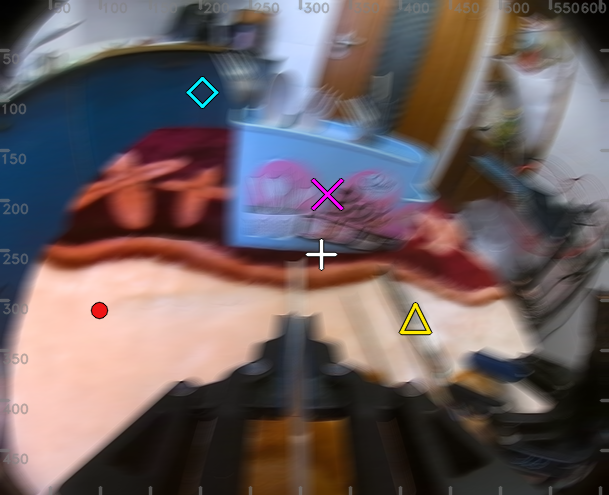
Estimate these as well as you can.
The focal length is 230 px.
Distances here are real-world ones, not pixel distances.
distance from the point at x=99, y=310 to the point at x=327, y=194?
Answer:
7.6 inches
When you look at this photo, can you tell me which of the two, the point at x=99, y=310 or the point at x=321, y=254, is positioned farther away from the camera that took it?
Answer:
the point at x=321, y=254
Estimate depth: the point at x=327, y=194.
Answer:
6.8 inches
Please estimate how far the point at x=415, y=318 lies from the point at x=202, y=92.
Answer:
39.7 inches
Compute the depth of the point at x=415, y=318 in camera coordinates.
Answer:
7.2 inches
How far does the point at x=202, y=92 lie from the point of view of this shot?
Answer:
27.5 inches
